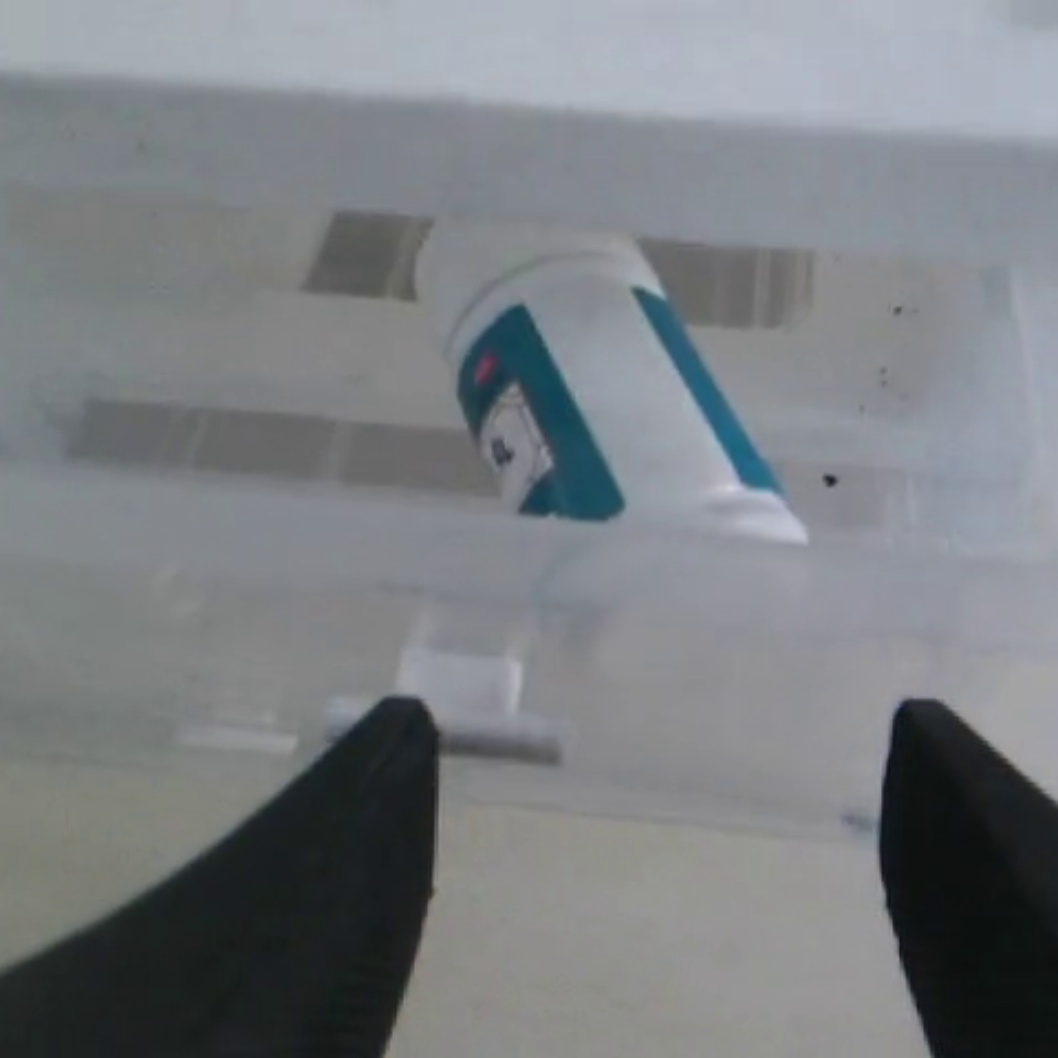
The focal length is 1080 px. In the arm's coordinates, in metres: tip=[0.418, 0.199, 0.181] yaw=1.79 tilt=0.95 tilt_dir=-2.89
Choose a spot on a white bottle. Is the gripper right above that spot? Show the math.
White bottle: pixel (602, 386)
Going straight down, the gripper lands at: (689, 1027)
Error right in the picture ≈ -0.013 m
Error up in the picture ≈ 0.076 m
Picture right, in the arm's axes = (cos(yaw), sin(yaw)) = (cos(1.79), sin(1.79)) = (-0.217, 0.976)
Picture up, in the arm's axes = (-sin(yaw), cos(yaw)) = (-0.976, -0.217)
Move = error right × picture right + error up × picture up = -0.013 × (-0.217, 0.976) + 0.076 × (-0.976, -0.217) = (-0.071, -0.029) m
New position = tip + move = (0.418, 0.199) + (-0.071, -0.029) = (0.347, 0.170) m
Distance to move = √((-0.071)² + (-0.029)²) = 0.077 m
Lined up (within 0.02 m)? 0.077 ≥ 0.02, so no
